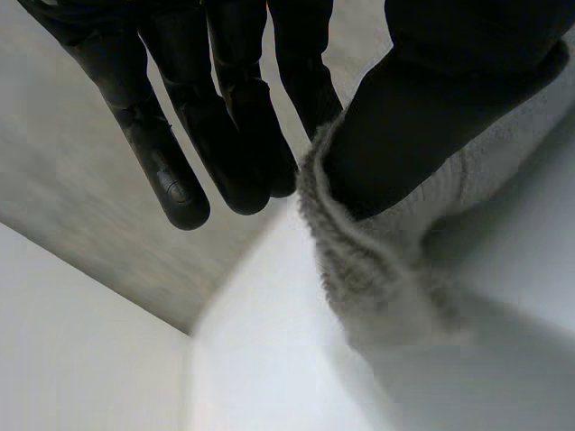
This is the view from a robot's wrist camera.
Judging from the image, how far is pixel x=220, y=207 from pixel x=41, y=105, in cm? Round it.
~33 cm
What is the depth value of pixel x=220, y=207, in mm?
~667 mm
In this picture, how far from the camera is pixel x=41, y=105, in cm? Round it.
~57 cm
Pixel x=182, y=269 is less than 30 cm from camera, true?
no
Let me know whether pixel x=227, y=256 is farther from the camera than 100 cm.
no
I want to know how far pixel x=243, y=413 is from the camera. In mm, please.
~368 mm
